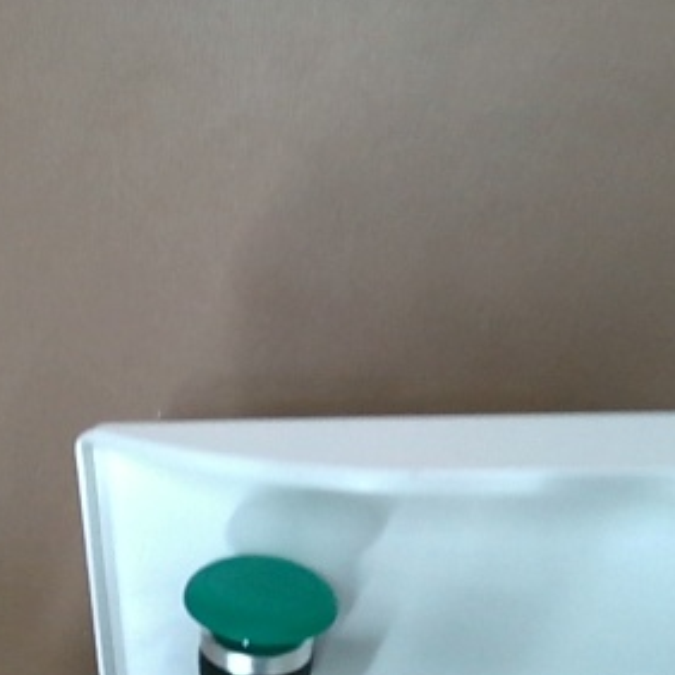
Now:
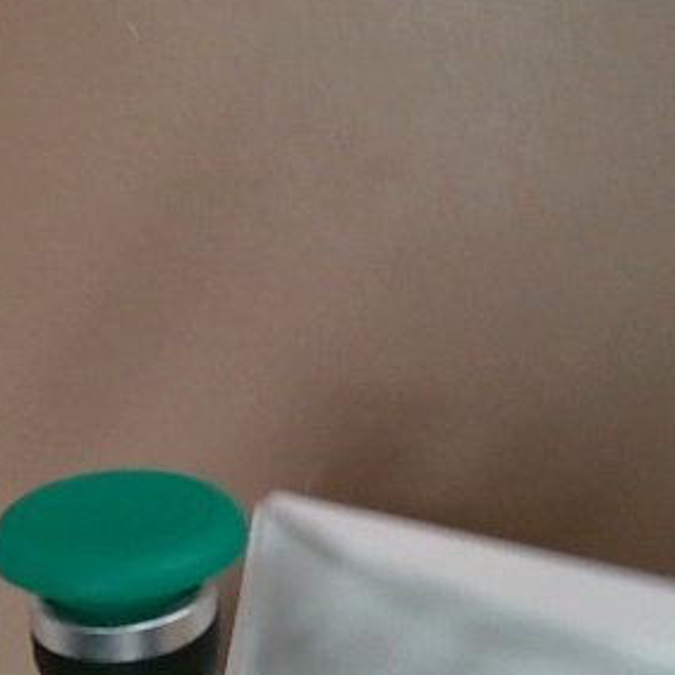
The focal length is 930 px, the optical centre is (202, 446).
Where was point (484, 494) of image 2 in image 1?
[335, 395]
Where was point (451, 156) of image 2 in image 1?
[216, 61]
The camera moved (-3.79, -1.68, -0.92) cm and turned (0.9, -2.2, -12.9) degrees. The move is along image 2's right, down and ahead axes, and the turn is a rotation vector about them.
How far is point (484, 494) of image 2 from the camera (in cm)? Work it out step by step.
Same point in image 1: (335, 395)
Lens distortion: small
Corrected for the turn = (335, 395) rotated by (-0.9, 2.2, 12.9) degrees = (378, 444)
Shift in x = 378 - 484 = -106 px
Pixels from centre = 378 - 202 = 176 px
Depth = (focal length * move right - pixels from centre * move ahead) / shift = (930 * (-3.79) - 176 * (-0.92)) / (-106) = (-3524.7 - (-161.92)) / (-106) = -3362.78 / (-106) = 31.7 cm
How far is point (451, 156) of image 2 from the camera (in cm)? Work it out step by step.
Same point in image 1: (216, 61)
Lens distortion: small
Corrected for the turn = (216, 61) rotated by (-0.9, 2.2, 12.9) degrees = (335, 93)
Shift in x = 335 - 451 = -116 px
Pixels from centre = 335 - 202 = 133 px
Depth = (focal length * move right - pixels from centre * move ahead) / shift = (930 * (-3.79) - 133 * (-0.92)) / (-116) = (-3524.7 - (-122.36)) / (-116) = -3402.34 / (-116) = 29.3 cm
